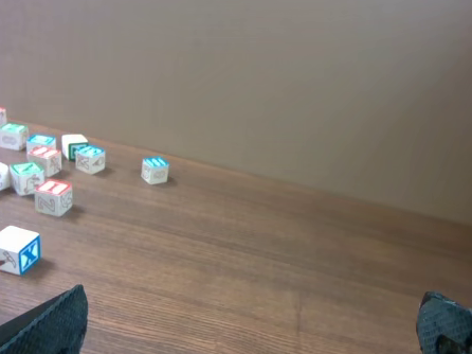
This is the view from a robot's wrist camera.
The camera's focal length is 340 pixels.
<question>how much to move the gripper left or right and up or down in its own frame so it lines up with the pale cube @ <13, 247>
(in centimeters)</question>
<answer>21.5 left, 10.7 down</answer>
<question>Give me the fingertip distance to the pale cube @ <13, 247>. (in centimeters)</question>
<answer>29.9</answer>
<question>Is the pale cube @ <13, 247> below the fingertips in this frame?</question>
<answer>no</answer>
